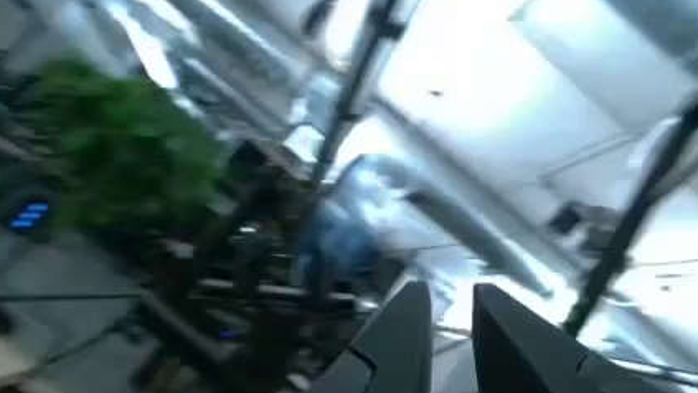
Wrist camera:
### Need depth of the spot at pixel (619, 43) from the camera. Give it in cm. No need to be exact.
Roughly 225 cm

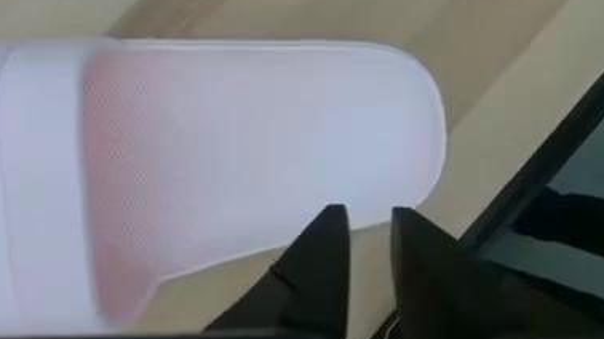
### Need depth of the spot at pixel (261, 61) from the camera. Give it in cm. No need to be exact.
Roughly 21 cm

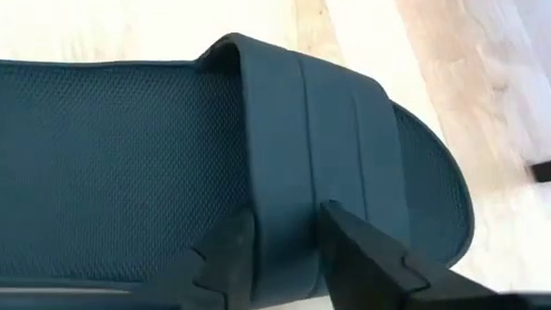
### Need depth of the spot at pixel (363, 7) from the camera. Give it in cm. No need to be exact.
Roughly 22 cm

